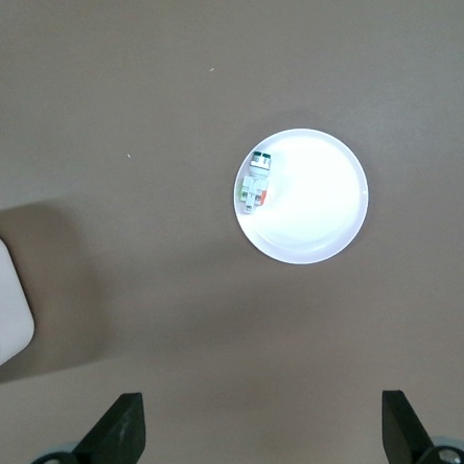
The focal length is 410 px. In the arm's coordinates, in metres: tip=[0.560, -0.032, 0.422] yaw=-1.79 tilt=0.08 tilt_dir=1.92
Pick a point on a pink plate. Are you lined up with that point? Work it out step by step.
Pink plate: pixel (318, 215)
Spot straight below the gripper: (299, 247)
Gap right in the picture: about 0.027 m
Gap up in the picture: about 0.045 m
Picture right, in the arm's axes = (cos(yaw), sin(yaw)) = (cos(-1.79), sin(-1.79)) = (-0.217, -0.976)
Picture up, in the arm's axes = (-sin(yaw), cos(yaw)) = (0.976, -0.217)
Move = gap right * picture right + gap up * picture up = 0.027 * (-0.217, -0.976) + 0.045 * (0.976, -0.217) = (0.038, -0.036) m
Goal = tip + move = (0.560, -0.032) + (0.038, -0.036) = (0.598, -0.068) m
Distance to move = sqrt(0.038^2 + (-0.036)^2) = 0.052 m
Lined up (within 0.02 m)? 0.052 >= 0.02, so no
